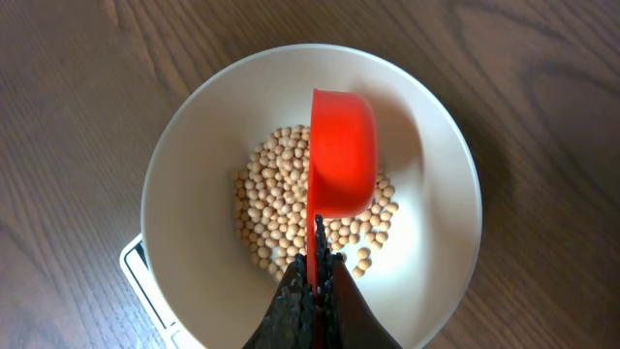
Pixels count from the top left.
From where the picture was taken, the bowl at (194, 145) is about 7 in away.
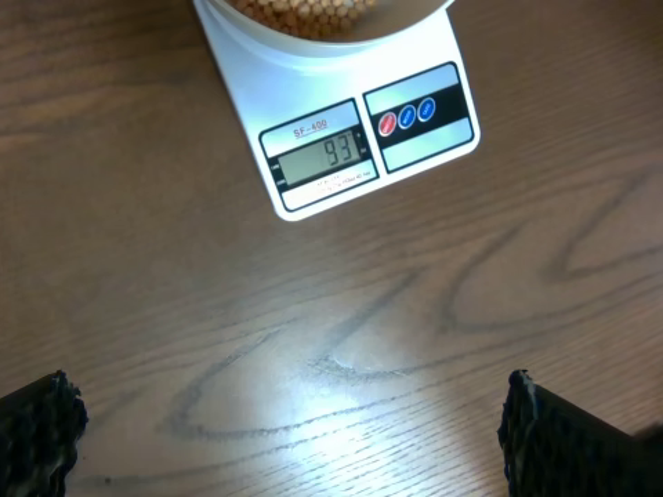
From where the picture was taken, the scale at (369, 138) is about 12 in away.
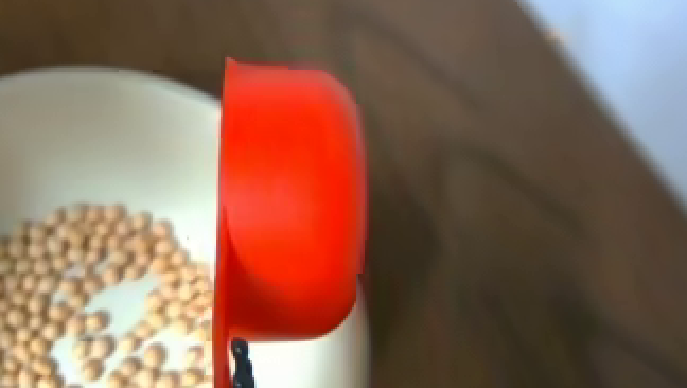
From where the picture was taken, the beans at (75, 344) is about 9 in away.
